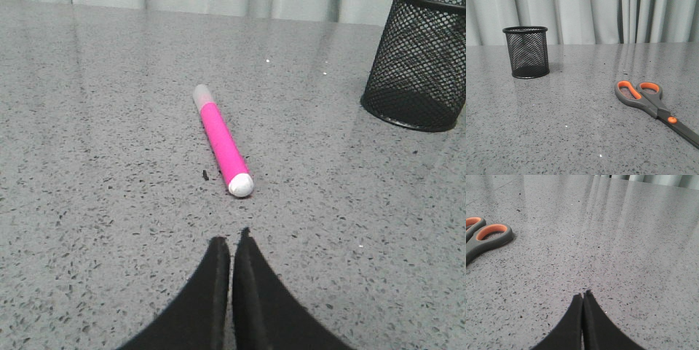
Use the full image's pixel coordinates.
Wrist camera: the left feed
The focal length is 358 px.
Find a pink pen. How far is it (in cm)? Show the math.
Position in the image: (222, 143)
Edge pixels: (211, 145), (231, 136)
Apparent size = √((231 - 211)² + (145 - 136)²) = 22 px
True size ≈ 1.5 cm
Depth = focal length · true size / apparent size = 358 · 1.5 / 22 = 24.4 cm
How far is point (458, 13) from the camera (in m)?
0.250
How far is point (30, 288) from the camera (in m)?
0.151
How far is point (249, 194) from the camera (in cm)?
21.4
